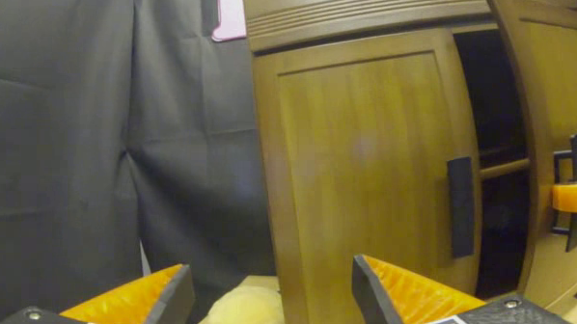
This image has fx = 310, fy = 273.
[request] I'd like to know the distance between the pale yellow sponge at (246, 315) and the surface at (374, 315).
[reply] 20.8 in
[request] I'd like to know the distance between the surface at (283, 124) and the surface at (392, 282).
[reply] 12.1 in
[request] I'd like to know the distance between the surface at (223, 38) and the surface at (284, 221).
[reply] 34.9 in
